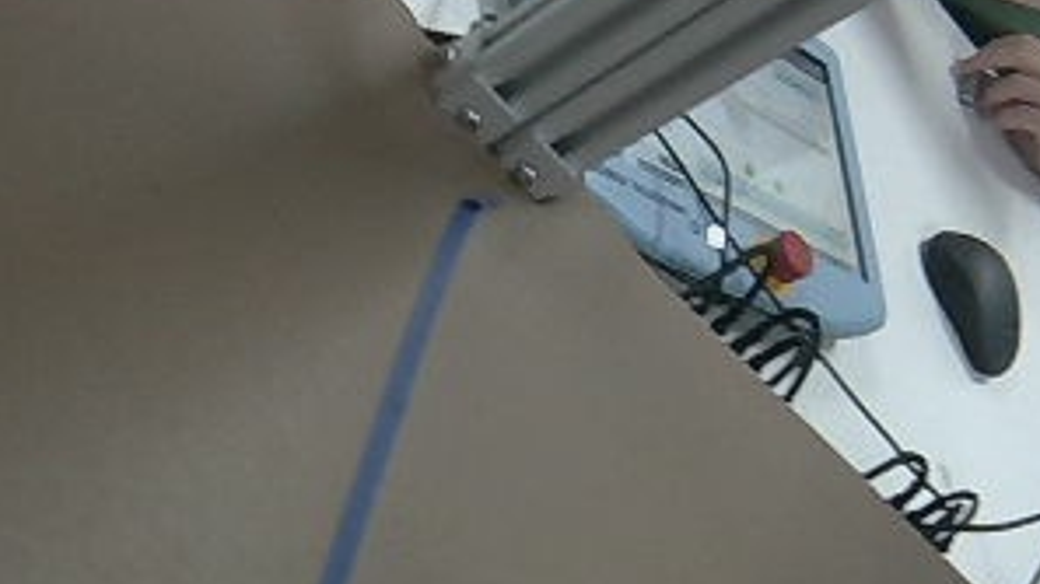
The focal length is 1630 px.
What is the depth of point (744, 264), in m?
0.829
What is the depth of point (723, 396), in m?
0.662
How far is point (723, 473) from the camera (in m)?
0.642
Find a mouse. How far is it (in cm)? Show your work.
Pixel: (971, 278)
Edge pixels: (947, 232), (1011, 361)
Size in pixels = √((1011 - 947)² + (361 - 232)²) = 144 px
Physical size ≈ 9.0 cm
Distance = focal length · physical size / size in pixels = 1630 · 9.0 / 144 = 101.9 cm
